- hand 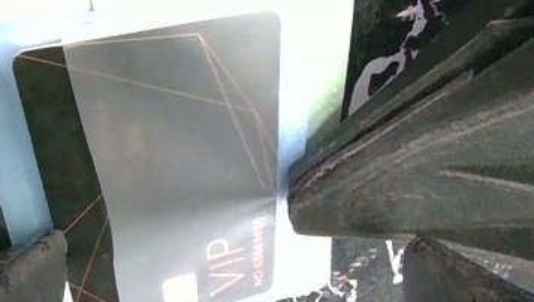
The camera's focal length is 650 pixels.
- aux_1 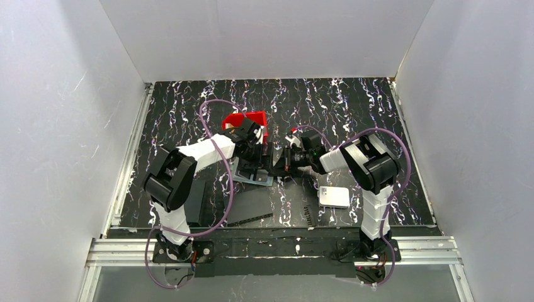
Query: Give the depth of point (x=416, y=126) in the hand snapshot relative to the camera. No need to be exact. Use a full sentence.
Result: Point (x=416, y=126) in the hand snapshot appears at a camera distance of 13 cm.
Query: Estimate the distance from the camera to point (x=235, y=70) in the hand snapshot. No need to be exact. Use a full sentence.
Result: The distance between the lens and point (x=235, y=70) in the hand snapshot is 14 cm.
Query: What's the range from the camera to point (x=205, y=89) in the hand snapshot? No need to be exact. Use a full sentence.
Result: Measured from the camera, point (x=205, y=89) in the hand snapshot is 14 cm away.
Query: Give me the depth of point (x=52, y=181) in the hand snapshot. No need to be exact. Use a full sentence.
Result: From the look of it, point (x=52, y=181) in the hand snapshot is 13 cm from the camera.
